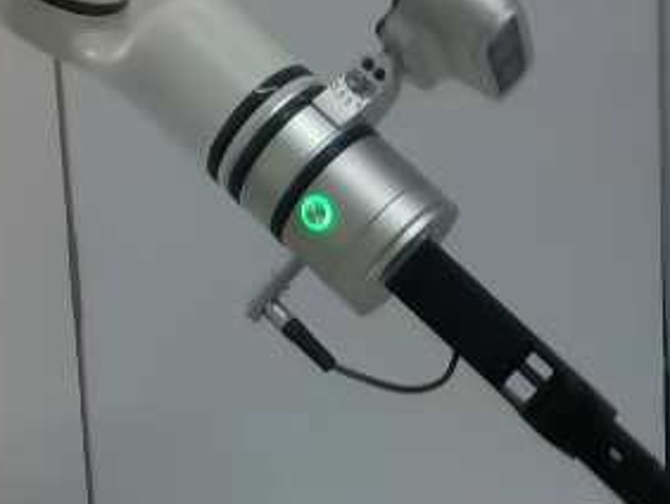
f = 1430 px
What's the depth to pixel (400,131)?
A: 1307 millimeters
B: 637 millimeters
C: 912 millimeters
C
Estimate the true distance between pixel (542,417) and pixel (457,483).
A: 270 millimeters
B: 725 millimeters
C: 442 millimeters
C
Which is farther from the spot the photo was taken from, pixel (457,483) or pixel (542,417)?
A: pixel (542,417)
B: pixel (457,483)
B
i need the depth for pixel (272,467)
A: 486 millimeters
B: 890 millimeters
B
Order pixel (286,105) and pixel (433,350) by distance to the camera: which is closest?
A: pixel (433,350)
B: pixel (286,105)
B
